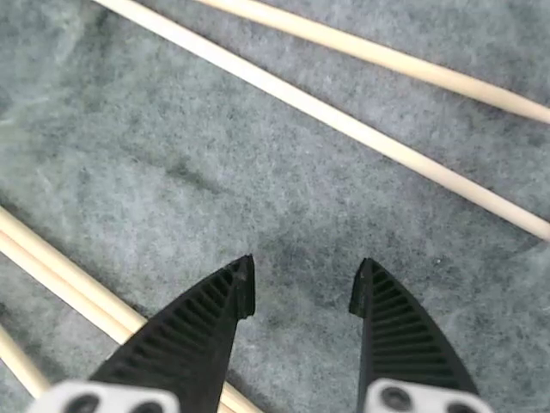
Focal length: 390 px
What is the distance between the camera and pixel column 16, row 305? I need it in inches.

5.3 inches

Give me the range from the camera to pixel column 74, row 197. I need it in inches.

5.3 inches

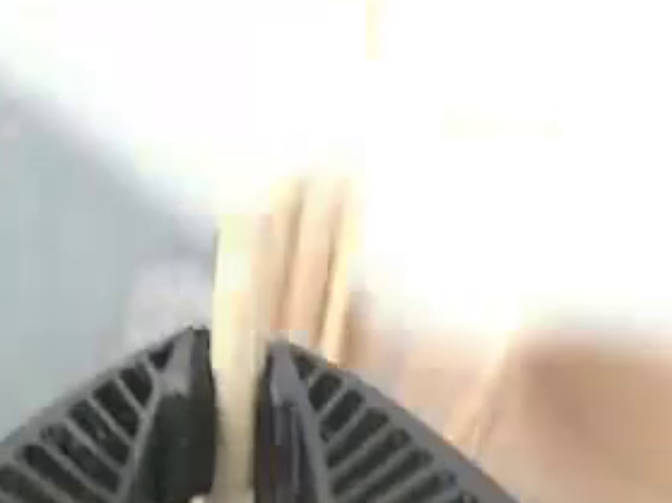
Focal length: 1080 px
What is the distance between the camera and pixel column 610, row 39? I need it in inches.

18.3 inches

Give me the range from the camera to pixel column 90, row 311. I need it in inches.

19.0 inches

